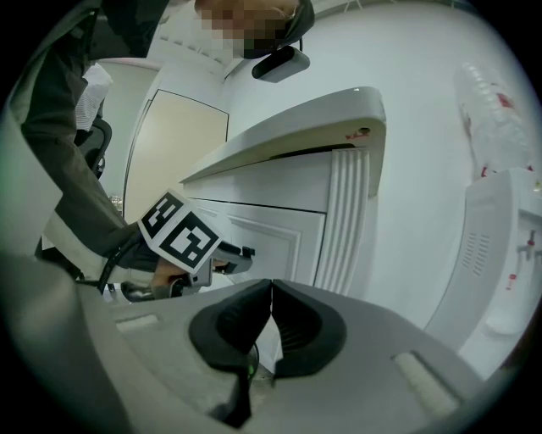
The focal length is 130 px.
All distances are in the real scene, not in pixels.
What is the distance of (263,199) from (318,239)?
0.407 ft

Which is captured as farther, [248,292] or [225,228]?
[225,228]

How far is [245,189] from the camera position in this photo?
0.281m

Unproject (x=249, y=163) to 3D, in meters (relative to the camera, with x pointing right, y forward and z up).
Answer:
(-0.050, 0.270, 0.119)

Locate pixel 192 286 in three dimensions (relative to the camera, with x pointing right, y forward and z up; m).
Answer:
(-0.118, 0.159, -0.104)

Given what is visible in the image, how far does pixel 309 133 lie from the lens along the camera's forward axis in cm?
13.6

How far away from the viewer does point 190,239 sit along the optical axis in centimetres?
14.0

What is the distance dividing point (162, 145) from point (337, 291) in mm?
1418

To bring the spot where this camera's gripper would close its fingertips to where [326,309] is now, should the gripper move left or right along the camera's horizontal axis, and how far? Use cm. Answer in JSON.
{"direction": "right", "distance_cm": 3.8}

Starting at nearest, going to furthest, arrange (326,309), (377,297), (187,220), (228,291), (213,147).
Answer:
(326,309) < (228,291) < (187,220) < (377,297) < (213,147)

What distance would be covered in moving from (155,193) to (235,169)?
970 mm

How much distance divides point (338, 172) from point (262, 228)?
0.525 ft

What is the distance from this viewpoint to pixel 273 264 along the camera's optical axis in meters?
0.227

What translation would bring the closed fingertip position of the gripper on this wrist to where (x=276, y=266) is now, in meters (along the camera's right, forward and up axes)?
(0.015, 0.117, -0.037)

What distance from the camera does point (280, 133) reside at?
15.2 centimetres

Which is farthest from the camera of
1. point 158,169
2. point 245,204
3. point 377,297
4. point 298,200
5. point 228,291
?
point 158,169

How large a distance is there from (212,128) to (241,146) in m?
1.363

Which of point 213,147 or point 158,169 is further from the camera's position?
point 213,147

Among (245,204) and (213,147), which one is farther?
(213,147)

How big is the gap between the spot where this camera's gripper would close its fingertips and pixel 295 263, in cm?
10.4

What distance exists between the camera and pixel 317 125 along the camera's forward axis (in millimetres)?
119

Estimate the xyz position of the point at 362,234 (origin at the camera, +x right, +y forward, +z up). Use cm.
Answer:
(11.1, 14.0, -2.2)

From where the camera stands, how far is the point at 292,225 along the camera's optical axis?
0.201m

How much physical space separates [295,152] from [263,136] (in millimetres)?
55

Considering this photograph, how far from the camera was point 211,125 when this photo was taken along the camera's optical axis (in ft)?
3.695

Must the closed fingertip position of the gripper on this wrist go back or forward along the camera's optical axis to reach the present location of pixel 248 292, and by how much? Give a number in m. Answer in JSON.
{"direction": "back", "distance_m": 0.023}

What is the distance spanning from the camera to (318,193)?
0.173 m
